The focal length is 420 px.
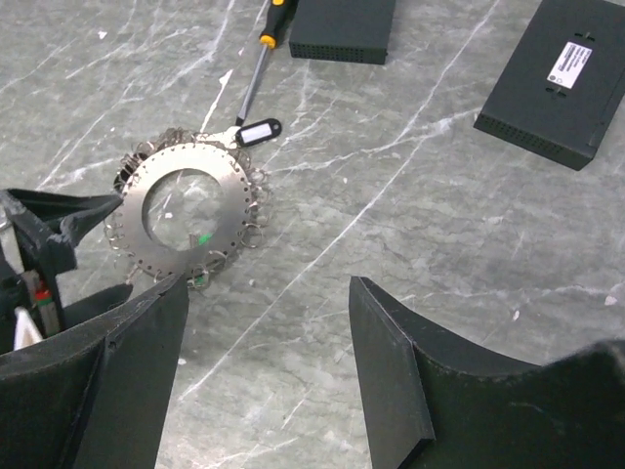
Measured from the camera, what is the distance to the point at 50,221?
0.250 metres

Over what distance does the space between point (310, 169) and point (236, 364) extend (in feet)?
0.642

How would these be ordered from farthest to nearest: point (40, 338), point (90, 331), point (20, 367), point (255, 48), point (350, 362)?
point (255, 48)
point (350, 362)
point (40, 338)
point (90, 331)
point (20, 367)

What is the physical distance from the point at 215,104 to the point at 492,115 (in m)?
0.275

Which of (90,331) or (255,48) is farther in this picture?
(255,48)

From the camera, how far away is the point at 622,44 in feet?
1.302

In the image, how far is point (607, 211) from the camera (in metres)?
0.381

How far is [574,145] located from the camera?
1.229 ft

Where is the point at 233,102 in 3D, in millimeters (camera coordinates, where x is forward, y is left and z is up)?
(448, 85, 142)

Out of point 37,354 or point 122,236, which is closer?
point 37,354

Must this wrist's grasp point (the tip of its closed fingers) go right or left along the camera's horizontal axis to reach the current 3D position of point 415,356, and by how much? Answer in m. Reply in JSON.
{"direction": "right", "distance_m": 0.034}

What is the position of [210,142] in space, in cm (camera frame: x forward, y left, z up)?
(43.6, 10.7, 9.6)

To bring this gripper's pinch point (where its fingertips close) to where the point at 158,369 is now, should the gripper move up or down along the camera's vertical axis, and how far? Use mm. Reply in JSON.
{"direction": "down", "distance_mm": 19}

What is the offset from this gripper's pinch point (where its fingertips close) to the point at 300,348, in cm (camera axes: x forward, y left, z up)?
(22.2, -0.4, -8.1)

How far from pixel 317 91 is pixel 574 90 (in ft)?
0.769

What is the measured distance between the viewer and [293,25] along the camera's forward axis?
437 mm

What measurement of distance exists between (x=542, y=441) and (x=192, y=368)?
36.6cm

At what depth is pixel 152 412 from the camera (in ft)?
0.353

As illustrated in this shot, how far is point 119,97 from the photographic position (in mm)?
464

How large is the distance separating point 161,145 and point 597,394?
1.486ft

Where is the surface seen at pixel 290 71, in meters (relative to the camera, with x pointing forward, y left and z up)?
(0.451, 0.024, 0.174)

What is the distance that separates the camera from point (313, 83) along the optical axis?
44.5 centimetres

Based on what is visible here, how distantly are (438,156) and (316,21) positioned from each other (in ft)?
0.617

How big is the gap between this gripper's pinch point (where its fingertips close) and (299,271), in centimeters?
24.2

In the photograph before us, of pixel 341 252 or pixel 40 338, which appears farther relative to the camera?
pixel 341 252

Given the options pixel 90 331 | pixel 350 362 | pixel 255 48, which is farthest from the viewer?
pixel 255 48

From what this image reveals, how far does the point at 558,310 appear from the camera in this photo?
36.2cm
